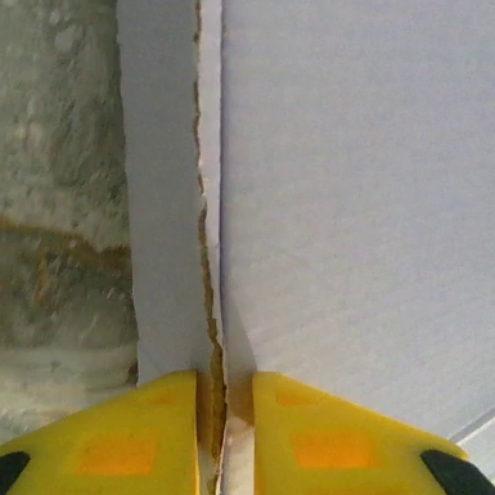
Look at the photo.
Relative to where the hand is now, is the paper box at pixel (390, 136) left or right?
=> Right.
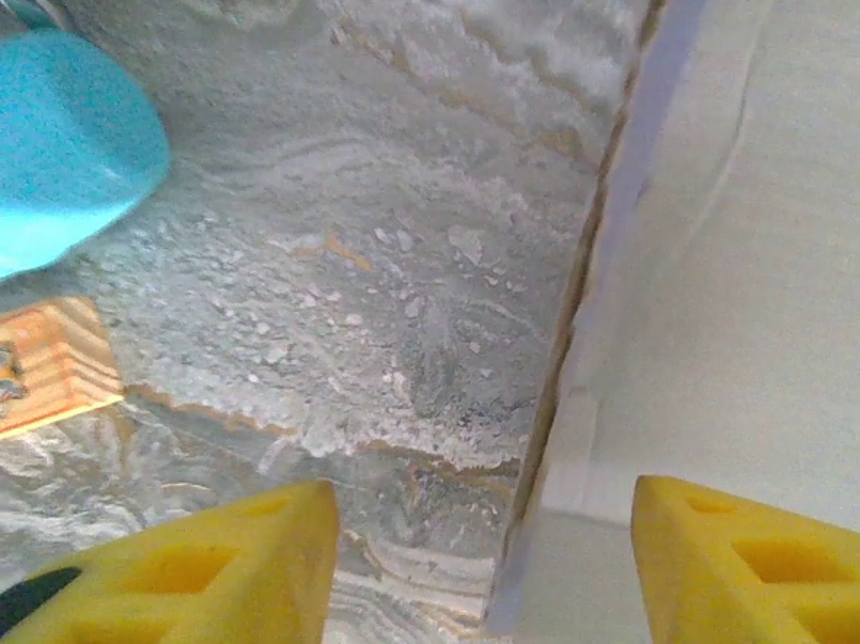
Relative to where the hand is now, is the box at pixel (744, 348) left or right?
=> Right.
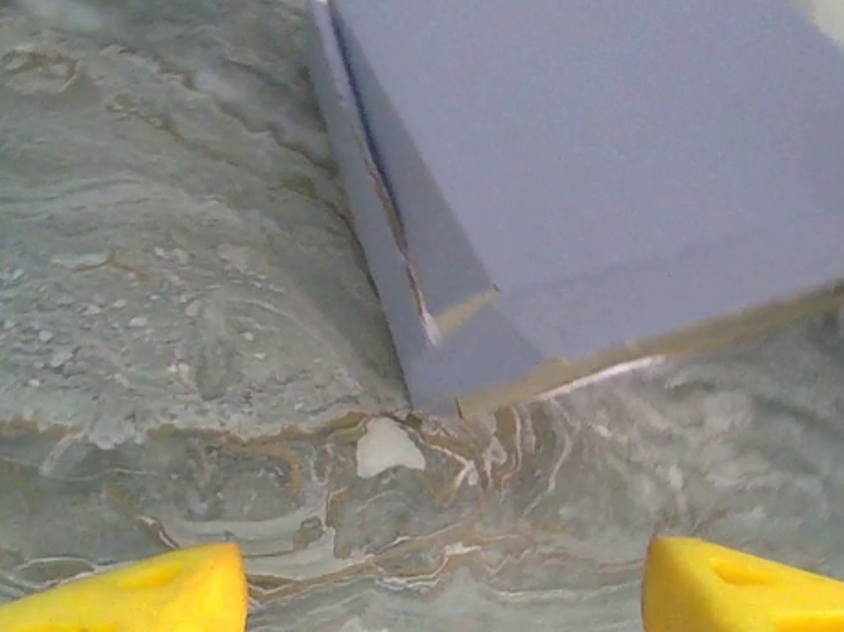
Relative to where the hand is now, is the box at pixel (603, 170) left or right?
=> Right.
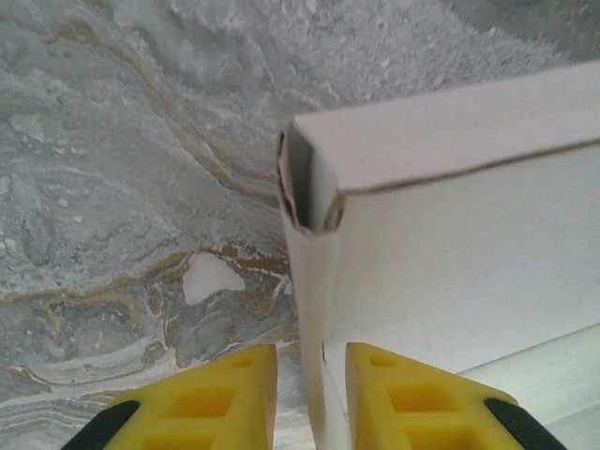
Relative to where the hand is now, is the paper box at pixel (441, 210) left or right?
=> Right.
